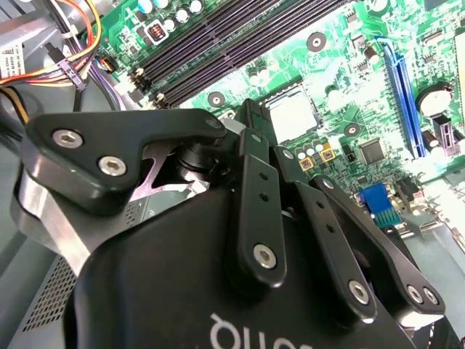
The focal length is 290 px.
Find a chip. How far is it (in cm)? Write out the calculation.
Pixel: (372, 149)
Endpoints: (363, 155), (382, 148)
Size in the image = √((382 − 363)² + (155 − 148)²) = 20 px
Physical size ≈ 1.5 cm
Depth = focal length × physical size / size in the image = 290 × 1.5 / 20 = 21.8 cm
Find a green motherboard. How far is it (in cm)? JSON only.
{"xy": [327, 76], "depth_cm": 19.4}
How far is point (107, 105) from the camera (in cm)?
21.9
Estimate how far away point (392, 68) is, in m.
0.179
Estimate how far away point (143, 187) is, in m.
0.101
